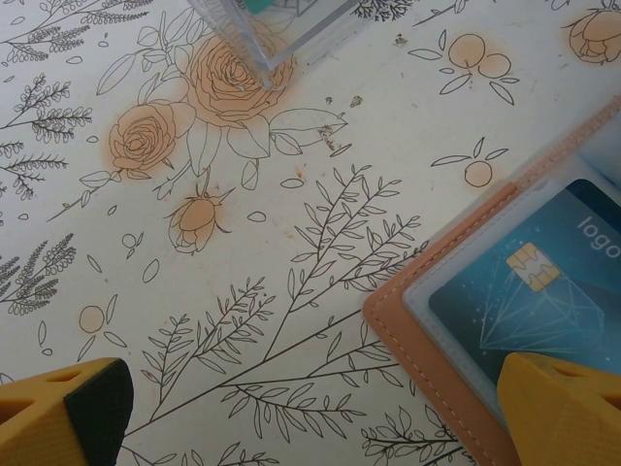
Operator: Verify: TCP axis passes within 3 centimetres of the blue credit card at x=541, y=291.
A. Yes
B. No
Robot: B
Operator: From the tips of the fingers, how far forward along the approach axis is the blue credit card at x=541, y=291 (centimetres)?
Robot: 1.3 centimetres
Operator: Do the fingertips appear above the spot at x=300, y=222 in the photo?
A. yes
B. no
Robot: B
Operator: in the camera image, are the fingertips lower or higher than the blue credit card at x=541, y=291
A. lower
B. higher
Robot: A
